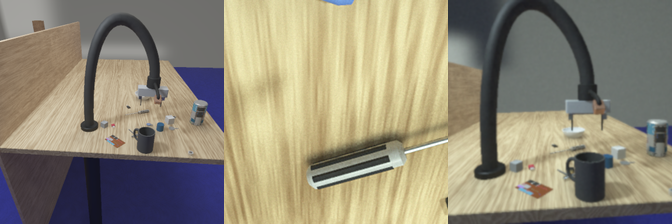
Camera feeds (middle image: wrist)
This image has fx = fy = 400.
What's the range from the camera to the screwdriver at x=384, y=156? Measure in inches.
Estimated at 10 in.
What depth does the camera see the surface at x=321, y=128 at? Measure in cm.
It's roughly 26 cm from the lens.
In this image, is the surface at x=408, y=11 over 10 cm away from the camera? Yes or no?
Yes.
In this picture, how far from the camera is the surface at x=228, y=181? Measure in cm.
Looks like 29 cm.
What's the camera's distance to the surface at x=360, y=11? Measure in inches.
The camera is 8 in from the surface at x=360, y=11.
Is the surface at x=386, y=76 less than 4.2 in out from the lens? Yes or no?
No.
